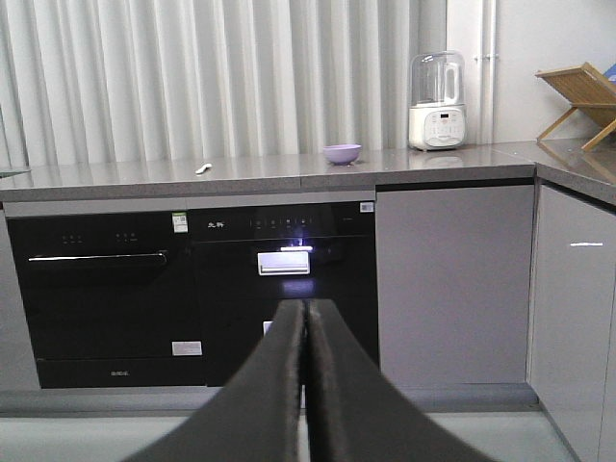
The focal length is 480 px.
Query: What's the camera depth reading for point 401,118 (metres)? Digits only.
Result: 2.02
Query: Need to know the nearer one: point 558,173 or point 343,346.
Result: point 343,346
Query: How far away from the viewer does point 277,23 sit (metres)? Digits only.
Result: 1.95
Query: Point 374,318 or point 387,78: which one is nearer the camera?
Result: point 374,318
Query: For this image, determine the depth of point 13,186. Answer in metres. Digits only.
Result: 1.56
